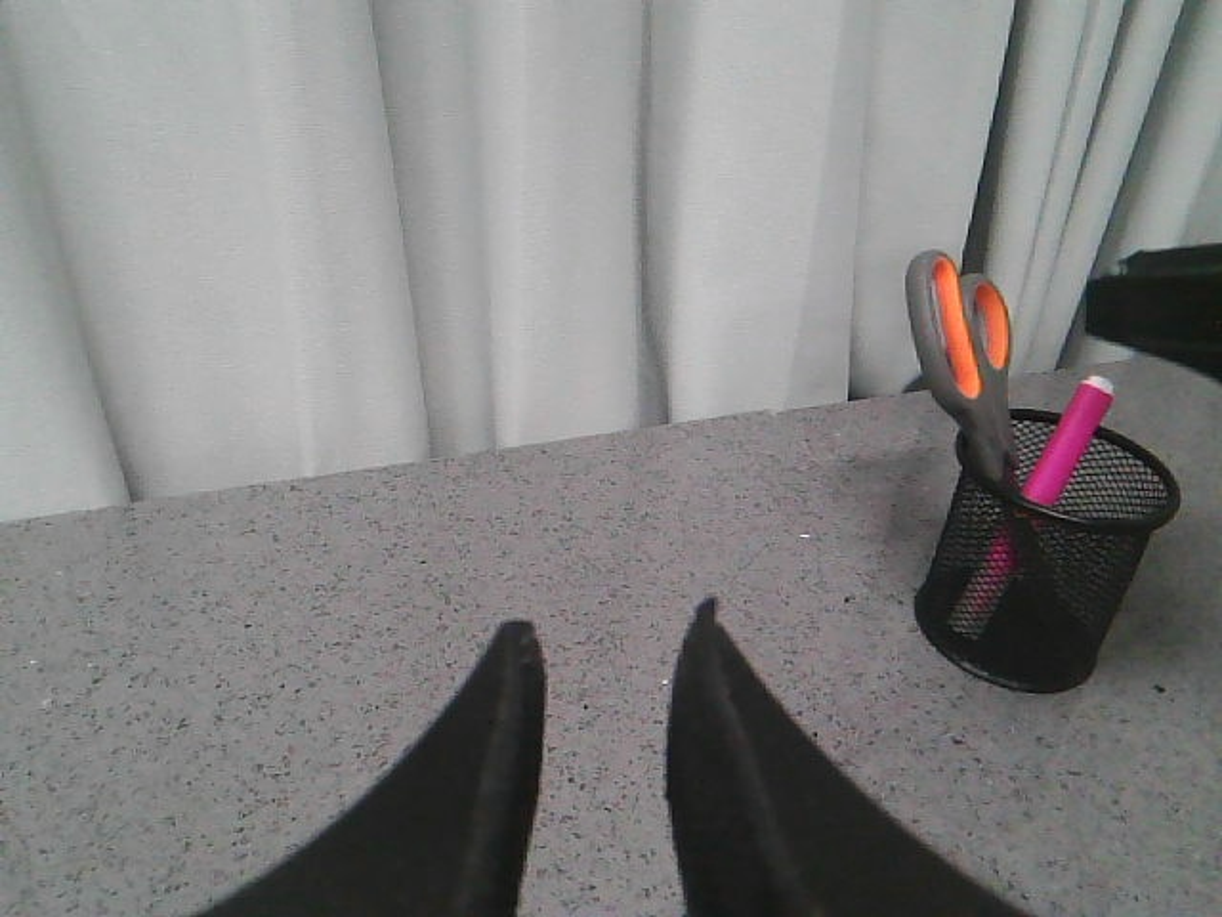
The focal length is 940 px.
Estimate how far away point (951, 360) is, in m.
0.407
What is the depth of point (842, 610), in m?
0.459
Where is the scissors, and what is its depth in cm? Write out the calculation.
Location: (957, 314)
Opposite edges: (952, 261), (978, 468)
Apparent size = √((978 − 952)² + (468 − 261)²) = 209 px
Actual size ≈ 9.0 cm
Depth = focal length × actual size / apparent size = 940 × 9.0 / 209 = 40.5 cm
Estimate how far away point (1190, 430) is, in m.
0.618
